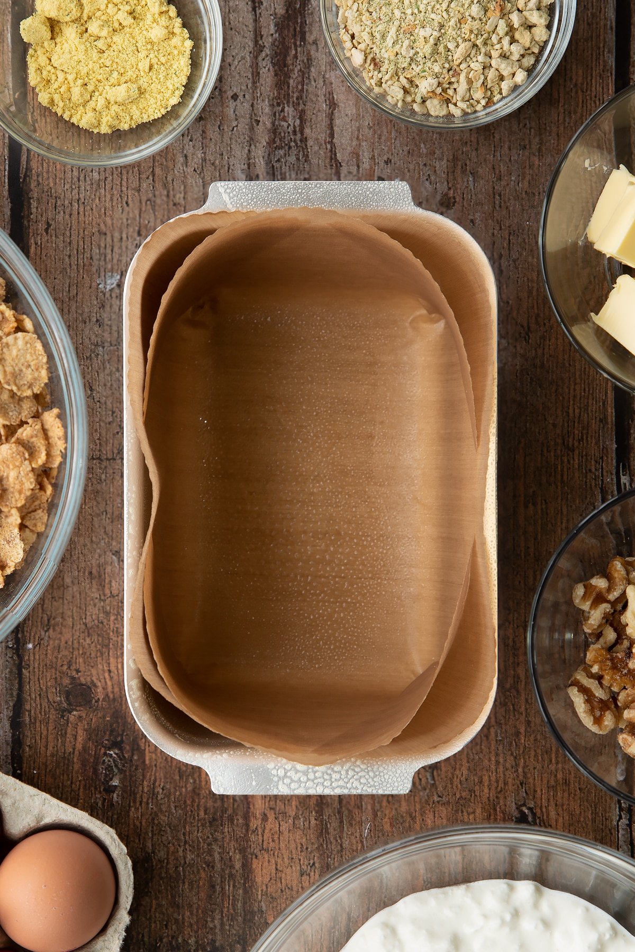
At its longest, the brown parchment paper at pixel 264,459 measures roughly 217 mm.
The distance separating the brown parchment paper at pixel 264,459 and the loaf tin handle at pixel 308,777 is roughly 123 mm.
The brown parchment paper at pixel 264,459 is approximately 126 mm in width.
The real width of the white loaf tin at pixel 157,710 is roughly 139 mm.
A straight line from the walnut half at pixel 592,702 to the white loaf tin at pixel 157,710 would be 169 mm long.
